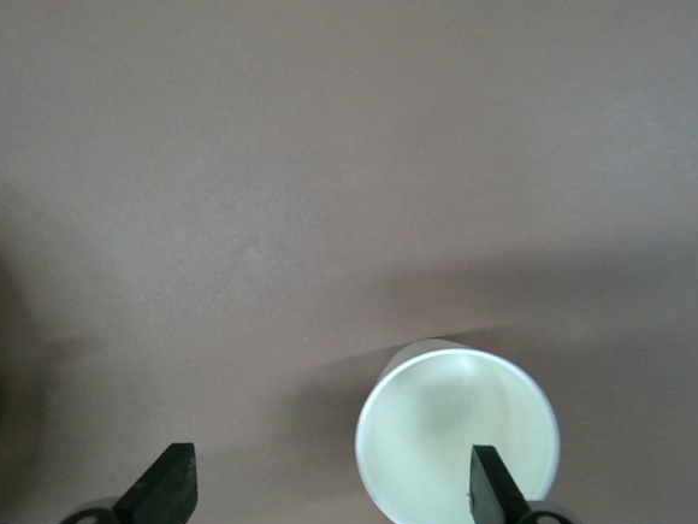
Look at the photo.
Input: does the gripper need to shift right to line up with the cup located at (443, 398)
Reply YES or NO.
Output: YES
